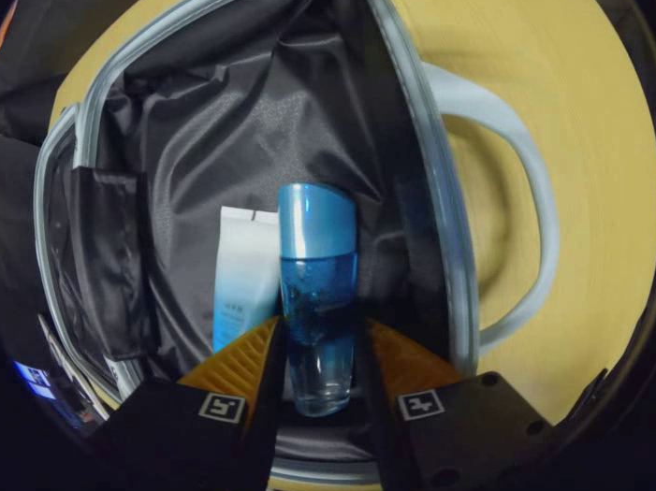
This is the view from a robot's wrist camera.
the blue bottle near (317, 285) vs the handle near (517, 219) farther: handle
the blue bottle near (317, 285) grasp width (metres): 0.035
